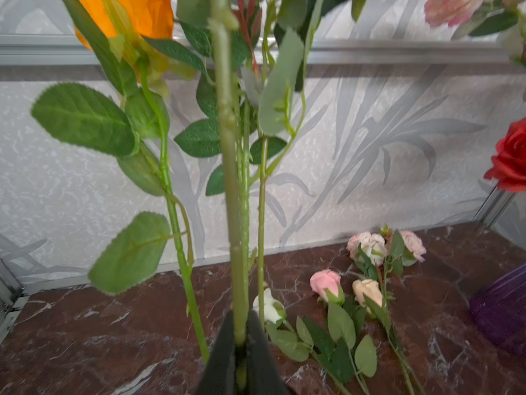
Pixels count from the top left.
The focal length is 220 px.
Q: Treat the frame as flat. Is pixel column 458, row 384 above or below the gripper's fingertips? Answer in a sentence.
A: In the frame, pixel column 458, row 384 is below the gripper's fingertips.
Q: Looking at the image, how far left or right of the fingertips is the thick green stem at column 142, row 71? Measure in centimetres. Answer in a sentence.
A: With respect to the gripper tips, the lateral displacement of the thick green stem at column 142, row 71 is 6.3 cm left.
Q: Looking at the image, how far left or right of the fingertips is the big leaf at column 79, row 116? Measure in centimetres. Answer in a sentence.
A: With respect to the gripper tips, the lateral displacement of the big leaf at column 79, row 116 is 6.9 cm left.
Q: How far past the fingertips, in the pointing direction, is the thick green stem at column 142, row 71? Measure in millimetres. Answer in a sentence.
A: Measured along the approach axis, the fingertips are short of the thick green stem at column 142, row 71 by 104 mm.
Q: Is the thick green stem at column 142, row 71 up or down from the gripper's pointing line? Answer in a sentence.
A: To aim directly at the thick green stem at column 142, row 71, the end effector must shift, in its own frame, up.
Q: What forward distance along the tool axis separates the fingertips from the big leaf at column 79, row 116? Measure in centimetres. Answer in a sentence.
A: Ignoring sideways offset, the big leaf at column 79, row 116 is ahead of the fingertips along the approach axis by 4.0 cm.
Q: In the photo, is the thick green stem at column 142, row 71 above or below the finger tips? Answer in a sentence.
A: The thick green stem at column 142, row 71 appears above the finger tips in the photo.
